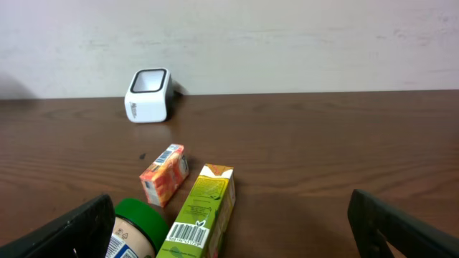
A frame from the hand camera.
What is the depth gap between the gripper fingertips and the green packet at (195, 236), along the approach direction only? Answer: The fingertips would come level with the green packet at (195, 236) after a forward move of 7.3 cm.
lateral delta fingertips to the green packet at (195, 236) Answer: Laterally, the green packet at (195, 236) lies away from the gripper tips by 2.8 cm left.
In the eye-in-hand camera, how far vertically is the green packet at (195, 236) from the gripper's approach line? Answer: Viewed through the wrist-mounted camera, the green packet at (195, 236) is displaced vertically from the gripper's boresight by 9.9 cm down.
